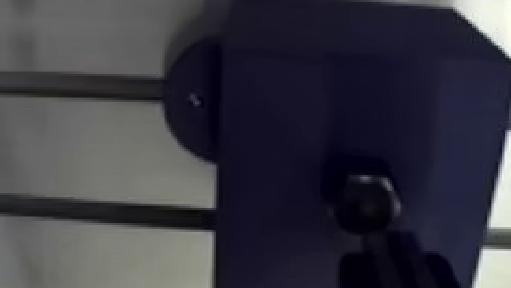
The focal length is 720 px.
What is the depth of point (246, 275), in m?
0.195
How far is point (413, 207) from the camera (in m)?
0.185
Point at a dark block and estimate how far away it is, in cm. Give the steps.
Position in the image: (370, 80)
Opposite edges: (220, 146), (498, 159)
Apparent size = sqrt((498 - 220)^2 + (159 - 146)^2) = 278 px
Physical size: about 7.2 cm
Depth = focal length * physical size / apparent size = 720 * 7.2 / 278 = 18.6 cm
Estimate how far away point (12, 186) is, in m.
0.263
